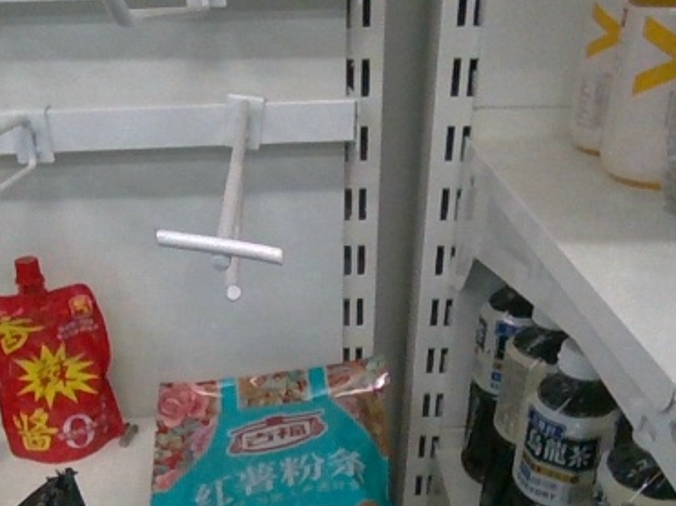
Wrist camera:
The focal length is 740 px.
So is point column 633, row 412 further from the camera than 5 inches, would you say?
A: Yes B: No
A: Yes
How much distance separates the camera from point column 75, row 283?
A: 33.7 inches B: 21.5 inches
B: 21.5 inches
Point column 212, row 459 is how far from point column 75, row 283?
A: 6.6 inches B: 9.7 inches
A: 6.6 inches
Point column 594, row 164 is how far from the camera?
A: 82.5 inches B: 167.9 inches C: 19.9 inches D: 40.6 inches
C: 19.9 inches
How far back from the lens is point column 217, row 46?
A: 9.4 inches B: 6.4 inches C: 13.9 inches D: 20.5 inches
D: 20.5 inches
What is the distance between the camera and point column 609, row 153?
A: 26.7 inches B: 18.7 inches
B: 18.7 inches
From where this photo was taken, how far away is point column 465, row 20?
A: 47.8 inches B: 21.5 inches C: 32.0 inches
B: 21.5 inches
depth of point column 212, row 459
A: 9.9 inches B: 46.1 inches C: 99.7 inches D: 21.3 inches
D: 21.3 inches
